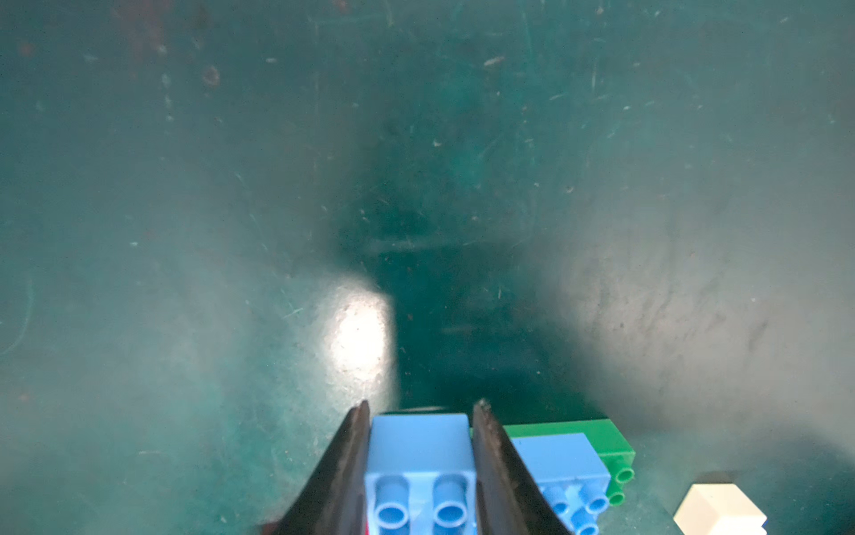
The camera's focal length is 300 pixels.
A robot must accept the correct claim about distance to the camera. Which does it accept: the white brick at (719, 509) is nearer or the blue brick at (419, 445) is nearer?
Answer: the blue brick is nearer
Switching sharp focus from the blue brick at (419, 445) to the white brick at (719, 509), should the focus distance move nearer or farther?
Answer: farther
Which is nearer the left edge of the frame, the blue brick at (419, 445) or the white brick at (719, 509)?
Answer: the blue brick
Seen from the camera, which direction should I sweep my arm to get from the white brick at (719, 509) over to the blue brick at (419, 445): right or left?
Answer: left
